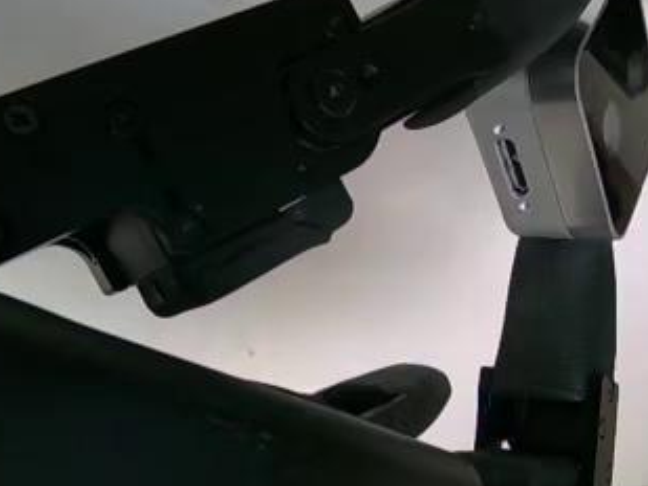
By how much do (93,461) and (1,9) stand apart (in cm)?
15.7

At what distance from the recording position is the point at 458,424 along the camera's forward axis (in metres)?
0.429

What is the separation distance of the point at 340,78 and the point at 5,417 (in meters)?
0.050

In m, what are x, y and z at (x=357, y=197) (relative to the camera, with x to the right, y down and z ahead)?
(0.012, -0.015, 0.277)

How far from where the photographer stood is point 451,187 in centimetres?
28.9

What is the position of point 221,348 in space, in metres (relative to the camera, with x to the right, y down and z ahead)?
(-0.037, 0.039, 0.310)

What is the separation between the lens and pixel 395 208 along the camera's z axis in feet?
0.941

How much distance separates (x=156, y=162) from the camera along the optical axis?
0.082 m

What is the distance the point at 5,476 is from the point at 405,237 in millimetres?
250

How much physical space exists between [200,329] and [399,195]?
0.084 m

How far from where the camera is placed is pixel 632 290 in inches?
15.59

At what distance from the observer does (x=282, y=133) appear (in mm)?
88

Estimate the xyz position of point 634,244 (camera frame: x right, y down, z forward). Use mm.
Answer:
(142, 0, 365)

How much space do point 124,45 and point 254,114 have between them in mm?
132

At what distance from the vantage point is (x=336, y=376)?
1.158 feet

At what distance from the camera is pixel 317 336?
12.83 inches

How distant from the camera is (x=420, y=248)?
0.308m
